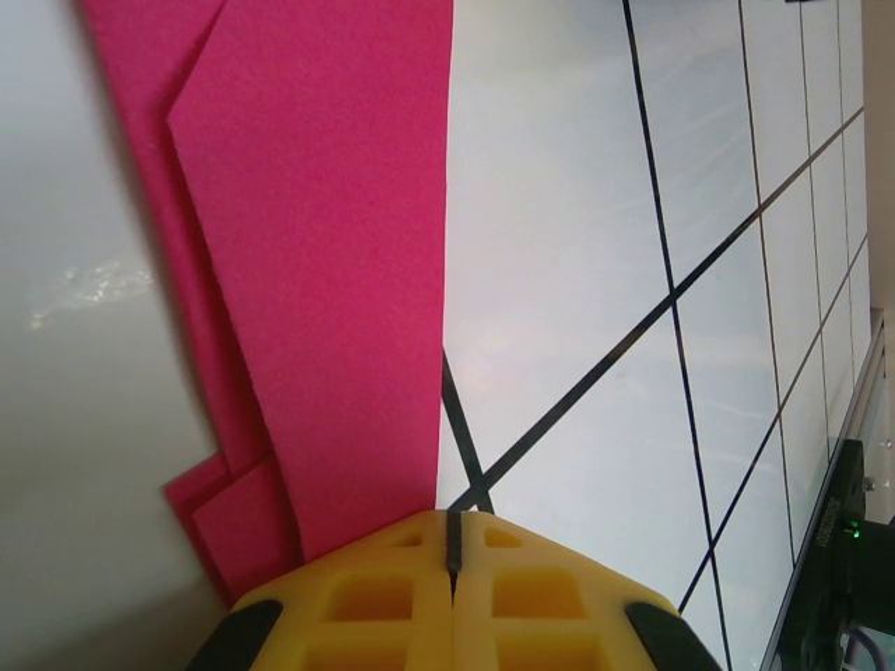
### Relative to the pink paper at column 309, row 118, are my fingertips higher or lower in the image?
lower

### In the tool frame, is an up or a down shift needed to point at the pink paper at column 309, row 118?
up

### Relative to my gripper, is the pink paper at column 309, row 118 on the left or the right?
left

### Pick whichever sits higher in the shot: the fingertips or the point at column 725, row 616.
the fingertips

